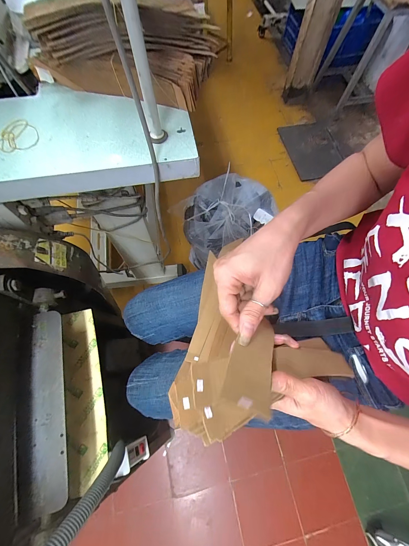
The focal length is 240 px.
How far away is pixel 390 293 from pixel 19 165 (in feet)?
1.653

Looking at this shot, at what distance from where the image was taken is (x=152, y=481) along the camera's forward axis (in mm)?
809

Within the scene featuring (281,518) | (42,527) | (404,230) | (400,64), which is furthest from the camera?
(281,518)

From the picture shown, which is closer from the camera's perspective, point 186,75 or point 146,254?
point 186,75

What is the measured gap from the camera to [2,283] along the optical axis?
38.9 cm

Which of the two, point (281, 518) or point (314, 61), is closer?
point (281, 518)

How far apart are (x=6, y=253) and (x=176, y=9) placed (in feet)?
1.401

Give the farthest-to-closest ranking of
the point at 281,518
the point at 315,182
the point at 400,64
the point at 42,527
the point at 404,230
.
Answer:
the point at 315,182, the point at 281,518, the point at 42,527, the point at 400,64, the point at 404,230

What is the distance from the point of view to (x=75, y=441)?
1.441ft

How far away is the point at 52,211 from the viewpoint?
1.624 ft

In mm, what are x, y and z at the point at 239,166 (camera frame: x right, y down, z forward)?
(250, -732, 1733)

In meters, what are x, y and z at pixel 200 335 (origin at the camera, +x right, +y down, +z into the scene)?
(-0.006, 0.113, 0.427)

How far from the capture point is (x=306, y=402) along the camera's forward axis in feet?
0.705

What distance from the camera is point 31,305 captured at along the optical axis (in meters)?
0.445

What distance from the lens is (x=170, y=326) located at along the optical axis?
46.8cm

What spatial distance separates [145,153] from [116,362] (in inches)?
23.23

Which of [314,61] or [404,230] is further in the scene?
[314,61]

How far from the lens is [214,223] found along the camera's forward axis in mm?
951

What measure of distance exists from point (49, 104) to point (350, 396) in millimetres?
664

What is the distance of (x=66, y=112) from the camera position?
1.352 ft

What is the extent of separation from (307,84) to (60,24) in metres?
1.785

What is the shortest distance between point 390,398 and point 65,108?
66.7cm

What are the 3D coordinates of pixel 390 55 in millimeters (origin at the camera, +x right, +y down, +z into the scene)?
(1112, -1280, 1483)
